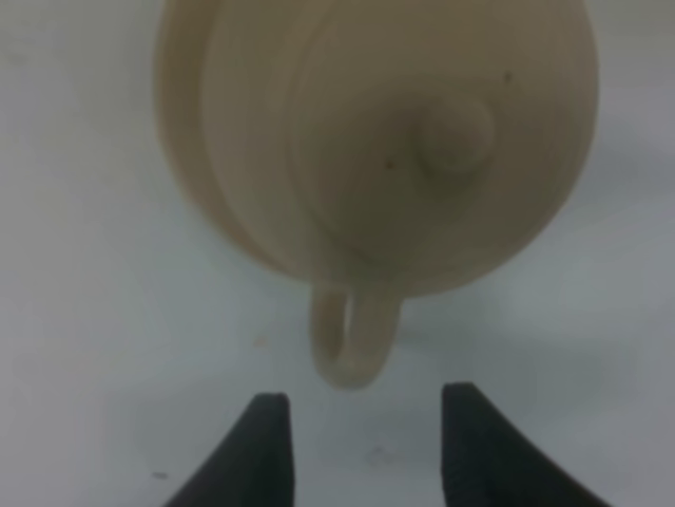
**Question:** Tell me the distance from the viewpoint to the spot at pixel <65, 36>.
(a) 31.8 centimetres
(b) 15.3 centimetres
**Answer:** b

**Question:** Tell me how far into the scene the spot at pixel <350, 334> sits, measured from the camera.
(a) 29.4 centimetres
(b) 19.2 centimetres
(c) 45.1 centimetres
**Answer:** b

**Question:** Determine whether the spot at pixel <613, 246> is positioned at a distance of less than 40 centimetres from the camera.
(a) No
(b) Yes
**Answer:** b

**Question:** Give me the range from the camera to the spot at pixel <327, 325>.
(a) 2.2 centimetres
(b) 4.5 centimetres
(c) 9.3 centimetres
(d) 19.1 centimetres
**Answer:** d

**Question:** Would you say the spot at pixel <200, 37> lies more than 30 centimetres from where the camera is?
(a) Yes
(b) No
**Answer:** b

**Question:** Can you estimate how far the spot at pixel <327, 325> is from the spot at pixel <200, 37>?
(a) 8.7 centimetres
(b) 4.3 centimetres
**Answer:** a

